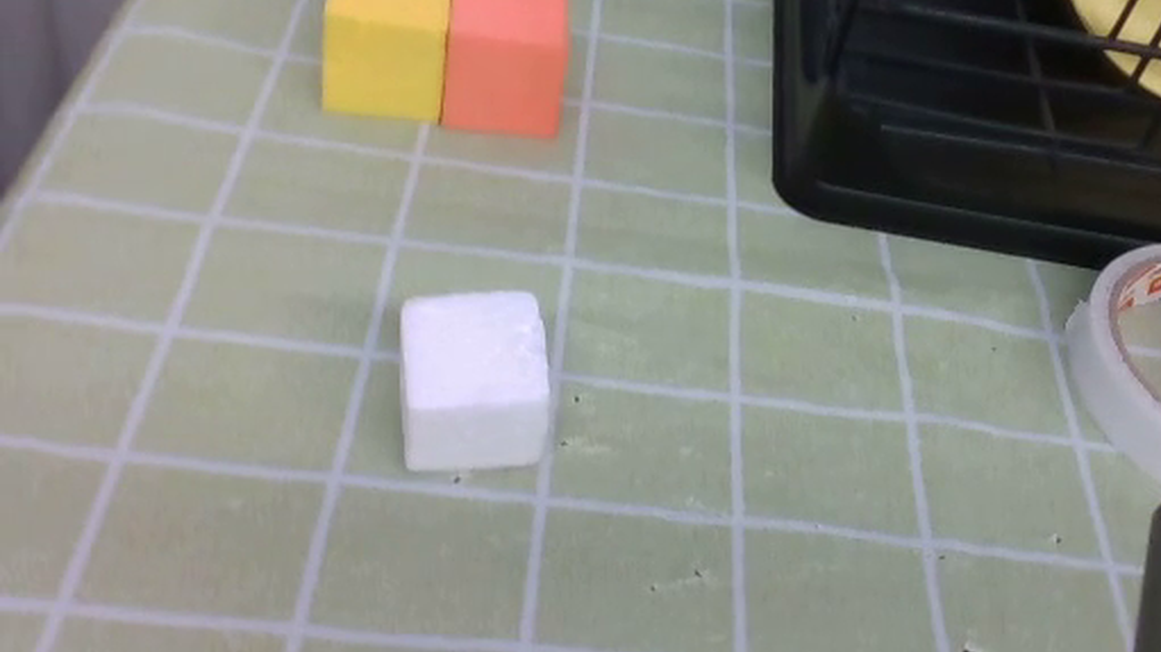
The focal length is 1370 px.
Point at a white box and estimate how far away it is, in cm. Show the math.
Position in the image: (478, 369)
Edge pixels: (470, 293), (478, 468)
Apparent size = √((478 - 470)² + (468 - 293)²) = 175 px
Actual size ≈ 4.3 cm
Distance = focal length × actual size / apparent size = 1370 × 4.3 / 175 = 33.7 cm
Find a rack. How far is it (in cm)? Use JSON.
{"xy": [950, 107], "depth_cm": 44.6}
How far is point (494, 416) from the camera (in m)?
0.325
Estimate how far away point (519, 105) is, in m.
0.431
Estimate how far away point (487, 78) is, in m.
0.423
